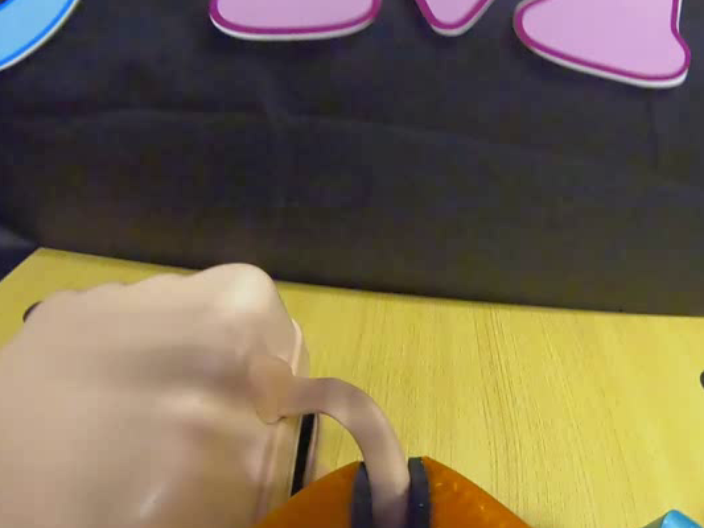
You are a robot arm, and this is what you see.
**As seen in the photo, which lies farther from the camera: the surface at 458,514 or the surface at 140,65?**
the surface at 140,65

**How far are the wooden table at pixel 525,392 and the surface at 333,401 from each other, in millimetres?**
287 millimetres

**The surface at 583,321 is it farther from camera than the surface at 333,401? Answer yes or no.**
yes

**More than 500 millimetres between the camera and the wooden table at pixel 525,392? Answer yes or no.**
no

**Let me check the distance from the surface at 458,514 to the surface at 140,65. [millimetres]**
397 millimetres

**Taking 200 millimetres as the threshold, is the surface at 157,172 beyond it from the camera? Answer yes or no.**
yes

